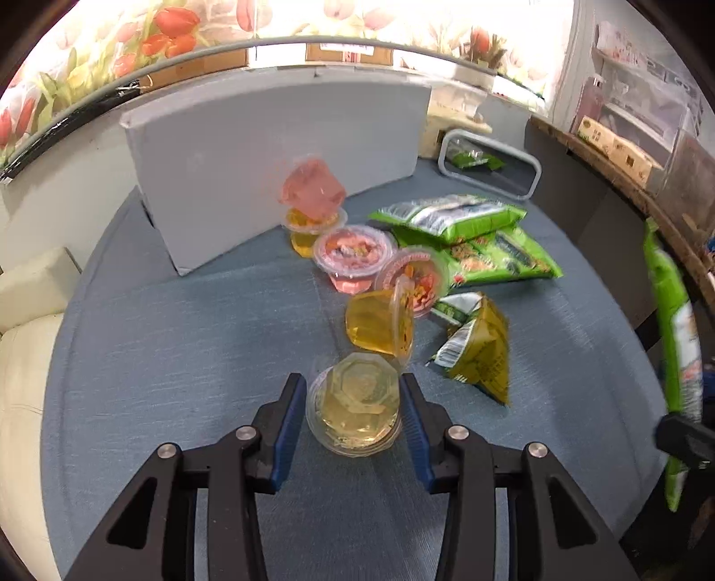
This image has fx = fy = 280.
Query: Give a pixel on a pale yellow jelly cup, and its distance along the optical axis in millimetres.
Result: 352,404, 100 millimetres
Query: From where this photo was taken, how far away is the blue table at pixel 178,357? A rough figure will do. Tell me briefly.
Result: 141 millimetres from the camera.
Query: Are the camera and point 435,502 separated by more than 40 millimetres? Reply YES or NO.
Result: YES
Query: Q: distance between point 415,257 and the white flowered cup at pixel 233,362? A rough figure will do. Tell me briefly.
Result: I can't tell, because I don't see any white flowered cup.
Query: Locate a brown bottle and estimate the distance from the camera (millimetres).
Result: I can't find the brown bottle in this picture.
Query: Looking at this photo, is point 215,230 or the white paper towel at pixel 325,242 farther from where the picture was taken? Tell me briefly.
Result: I can't find the white paper towel in this picture.
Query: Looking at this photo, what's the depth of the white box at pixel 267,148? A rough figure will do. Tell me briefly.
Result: It's about 161 millimetres away.
